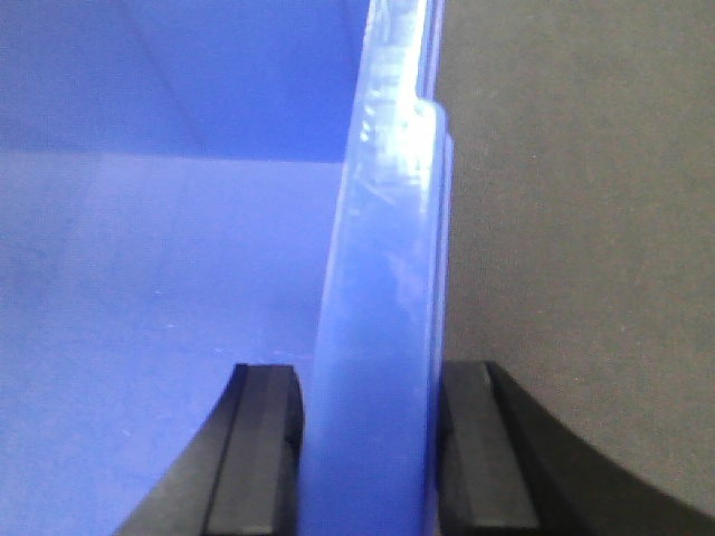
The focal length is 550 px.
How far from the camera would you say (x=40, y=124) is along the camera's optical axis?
1.077 feet

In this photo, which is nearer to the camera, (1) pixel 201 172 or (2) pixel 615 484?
(2) pixel 615 484

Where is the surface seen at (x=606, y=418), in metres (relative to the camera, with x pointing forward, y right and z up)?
(0.409, 0.183, -0.125)

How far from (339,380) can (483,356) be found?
360 mm

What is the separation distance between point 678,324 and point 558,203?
141mm

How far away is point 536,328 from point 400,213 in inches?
14.67

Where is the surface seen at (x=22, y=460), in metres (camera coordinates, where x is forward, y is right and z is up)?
(0.277, -0.166, -0.106)

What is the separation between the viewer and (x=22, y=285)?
31.7 cm

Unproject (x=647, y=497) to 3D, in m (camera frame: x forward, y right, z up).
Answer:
(0.066, 0.034, -0.029)

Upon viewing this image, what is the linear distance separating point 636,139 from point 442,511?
1.778 feet

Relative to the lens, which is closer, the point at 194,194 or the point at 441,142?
the point at 441,142

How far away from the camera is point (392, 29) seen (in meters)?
0.137

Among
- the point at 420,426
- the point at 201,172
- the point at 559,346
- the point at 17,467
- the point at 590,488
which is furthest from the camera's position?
the point at 559,346

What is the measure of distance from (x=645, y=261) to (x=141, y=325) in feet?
1.316

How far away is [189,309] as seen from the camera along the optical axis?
0.291 m

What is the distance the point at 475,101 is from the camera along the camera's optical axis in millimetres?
584

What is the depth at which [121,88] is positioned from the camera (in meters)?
0.287

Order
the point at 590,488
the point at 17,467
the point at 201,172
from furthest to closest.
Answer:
the point at 201,172, the point at 17,467, the point at 590,488

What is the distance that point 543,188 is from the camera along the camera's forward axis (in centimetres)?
51.9

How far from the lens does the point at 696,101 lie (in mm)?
558

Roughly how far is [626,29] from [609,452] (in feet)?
1.541

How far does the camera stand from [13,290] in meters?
0.316
